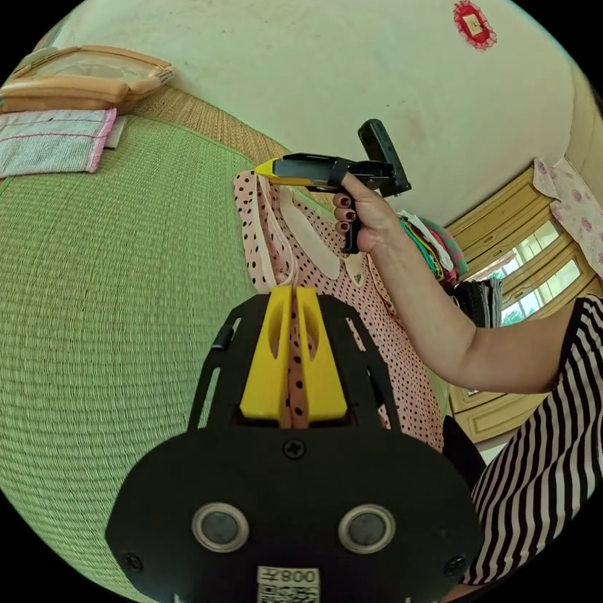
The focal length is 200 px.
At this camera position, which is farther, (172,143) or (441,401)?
(441,401)

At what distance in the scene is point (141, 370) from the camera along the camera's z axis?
0.537ft

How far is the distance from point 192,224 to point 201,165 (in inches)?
8.08

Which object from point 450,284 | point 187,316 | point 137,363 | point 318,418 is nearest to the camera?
point 318,418

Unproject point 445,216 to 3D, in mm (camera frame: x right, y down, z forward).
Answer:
(1699, -981, 1924)

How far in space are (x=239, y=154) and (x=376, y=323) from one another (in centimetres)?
66.3

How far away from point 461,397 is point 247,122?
10.101 ft

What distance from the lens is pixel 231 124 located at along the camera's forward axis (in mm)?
585

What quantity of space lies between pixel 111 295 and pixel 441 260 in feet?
4.845

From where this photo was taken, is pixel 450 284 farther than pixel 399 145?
Yes

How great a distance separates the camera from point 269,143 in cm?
75.2

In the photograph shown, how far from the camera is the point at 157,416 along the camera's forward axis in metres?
0.155

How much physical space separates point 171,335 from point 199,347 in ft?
0.121

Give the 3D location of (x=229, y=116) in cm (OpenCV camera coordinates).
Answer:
(-29.9, -78.5, 61.7)

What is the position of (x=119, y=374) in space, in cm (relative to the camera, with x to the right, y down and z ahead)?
(-17.9, 7.4, 14.4)

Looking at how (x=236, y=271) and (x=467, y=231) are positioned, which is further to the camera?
(x=467, y=231)

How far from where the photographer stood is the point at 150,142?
281 mm

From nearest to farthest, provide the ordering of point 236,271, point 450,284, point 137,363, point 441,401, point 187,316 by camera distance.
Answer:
point 137,363, point 187,316, point 236,271, point 441,401, point 450,284

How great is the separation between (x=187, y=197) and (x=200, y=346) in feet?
0.877

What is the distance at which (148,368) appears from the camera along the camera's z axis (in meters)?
0.170

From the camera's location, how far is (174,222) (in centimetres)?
26.6

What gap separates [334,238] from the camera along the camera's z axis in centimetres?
66.7

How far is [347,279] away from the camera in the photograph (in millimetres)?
608
